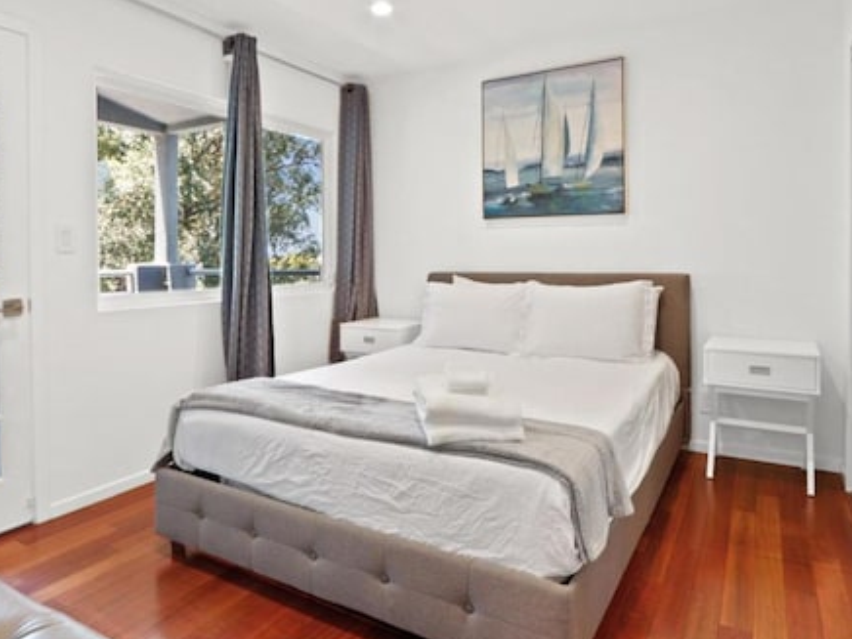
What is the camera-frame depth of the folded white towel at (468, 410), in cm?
177.8
